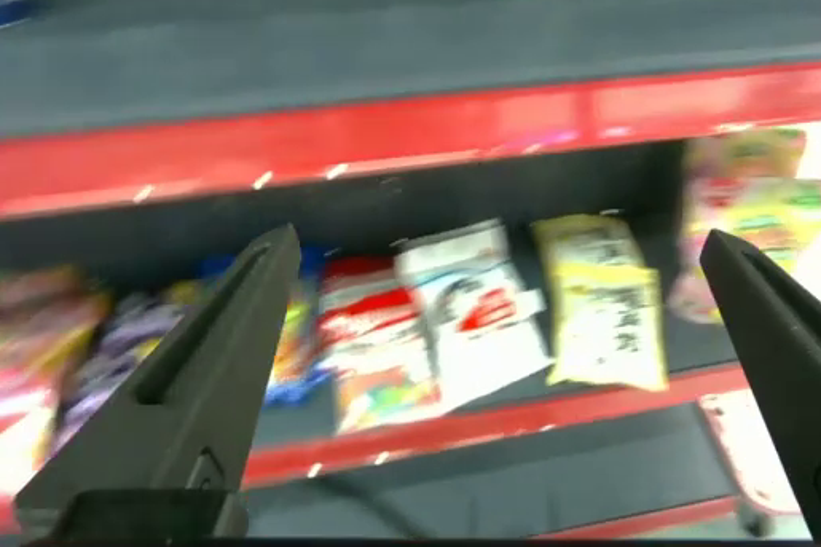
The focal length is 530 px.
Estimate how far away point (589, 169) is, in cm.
76.9
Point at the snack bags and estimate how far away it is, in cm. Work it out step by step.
Pixel: (593, 316)
Endpoints: (552, 308), (660, 297)
Size in the image = √((660 - 552)² + (308 - 297)²) = 109 px
Real size ≈ 14.6 cm
Depth = focal length × real size / size in the image = 530 × 14.6 / 109 = 71.0 cm
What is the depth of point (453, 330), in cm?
64.8
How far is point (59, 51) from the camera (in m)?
0.364
